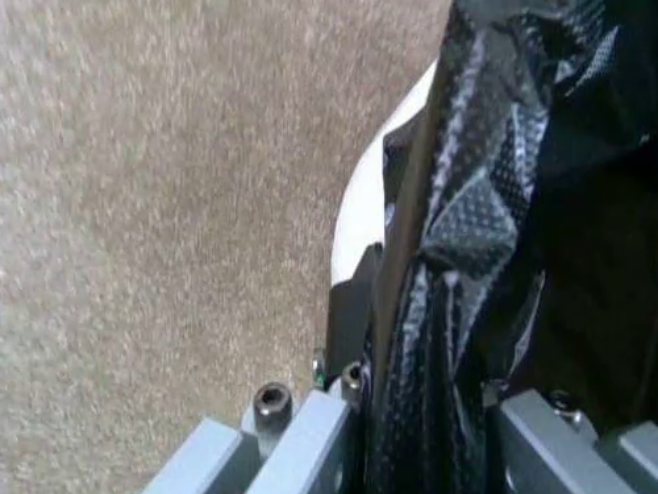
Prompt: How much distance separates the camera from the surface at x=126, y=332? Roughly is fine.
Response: 0.28 metres.

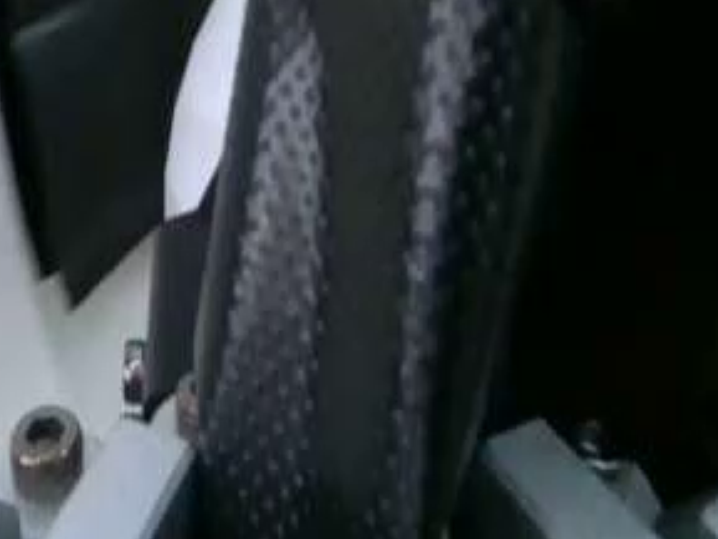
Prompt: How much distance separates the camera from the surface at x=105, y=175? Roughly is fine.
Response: 0.39 metres.

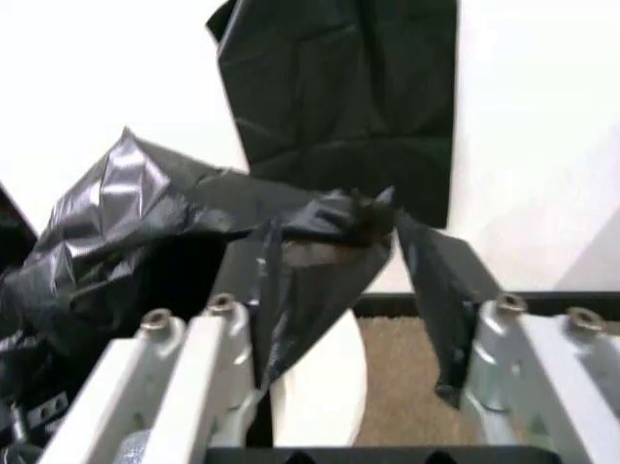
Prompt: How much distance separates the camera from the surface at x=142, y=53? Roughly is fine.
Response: 0.48 metres.

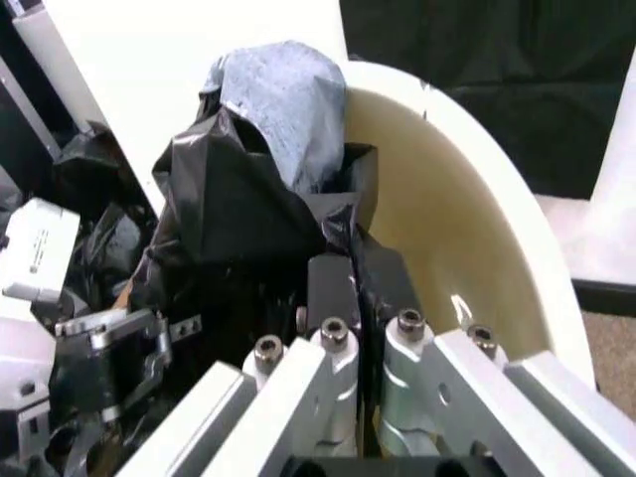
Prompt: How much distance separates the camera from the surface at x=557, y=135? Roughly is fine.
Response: 0.39 metres.

